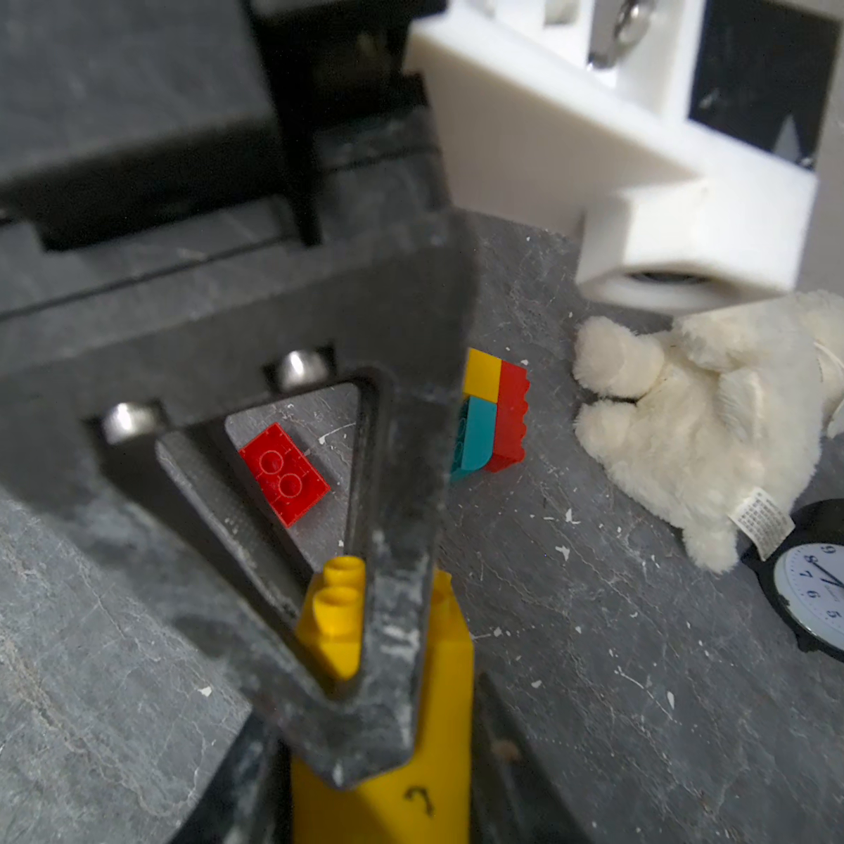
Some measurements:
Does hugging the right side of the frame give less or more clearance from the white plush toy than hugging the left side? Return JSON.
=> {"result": "less"}
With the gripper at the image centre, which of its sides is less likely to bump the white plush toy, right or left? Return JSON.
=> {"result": "left"}
